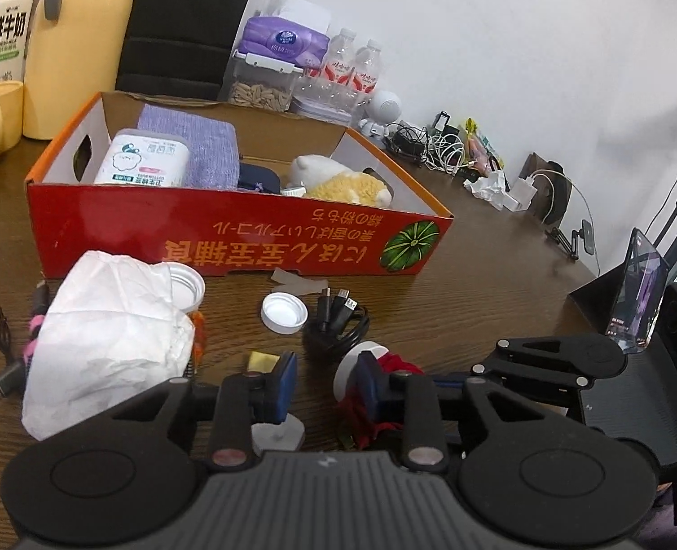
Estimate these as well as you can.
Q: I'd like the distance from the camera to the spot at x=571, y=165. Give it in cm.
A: 119.0
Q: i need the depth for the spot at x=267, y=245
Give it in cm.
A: 22.1
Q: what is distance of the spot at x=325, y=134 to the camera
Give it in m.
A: 0.424
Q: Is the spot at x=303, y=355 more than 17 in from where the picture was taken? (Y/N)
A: N.
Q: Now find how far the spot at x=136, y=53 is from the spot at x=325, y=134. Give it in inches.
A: 13.1
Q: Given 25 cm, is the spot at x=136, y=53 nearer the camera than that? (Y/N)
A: N.
